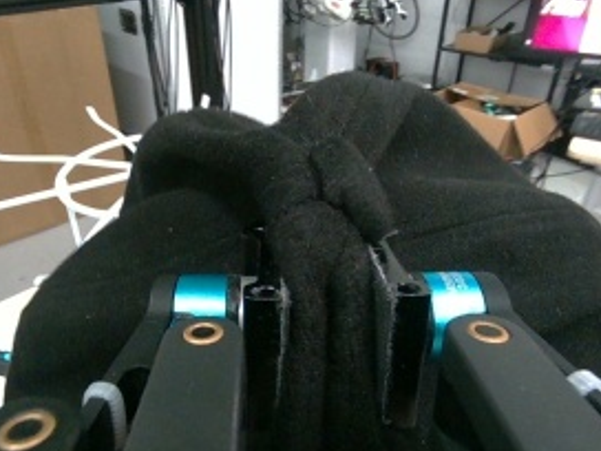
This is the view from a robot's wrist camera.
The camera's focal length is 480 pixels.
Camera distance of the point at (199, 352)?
6.5 centimetres
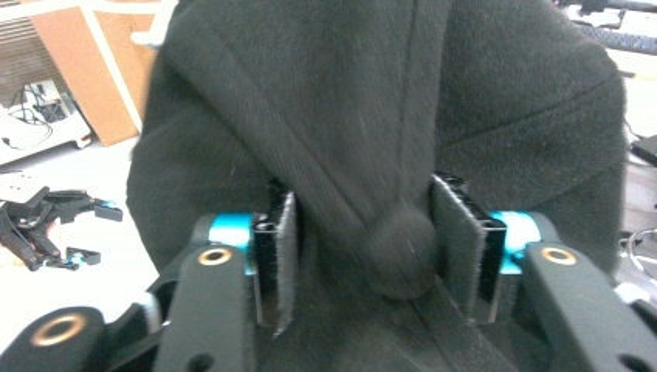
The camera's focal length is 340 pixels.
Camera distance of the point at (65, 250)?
45.3 centimetres
